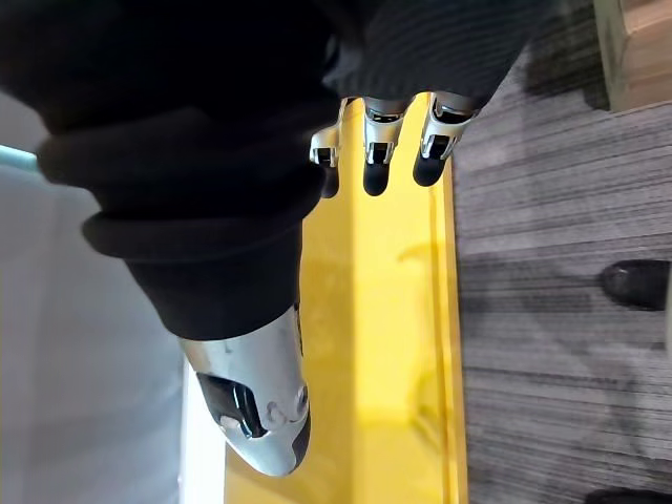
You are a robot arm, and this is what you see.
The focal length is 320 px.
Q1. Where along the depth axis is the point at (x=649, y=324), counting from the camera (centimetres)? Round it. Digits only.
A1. 47

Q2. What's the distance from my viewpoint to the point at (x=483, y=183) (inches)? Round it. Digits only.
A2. 24

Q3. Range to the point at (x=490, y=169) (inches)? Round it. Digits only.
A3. 24

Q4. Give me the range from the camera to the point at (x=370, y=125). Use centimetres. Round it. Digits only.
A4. 15

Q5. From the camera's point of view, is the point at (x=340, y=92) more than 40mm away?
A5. yes

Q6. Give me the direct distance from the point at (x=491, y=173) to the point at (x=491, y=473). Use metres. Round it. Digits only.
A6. 0.54

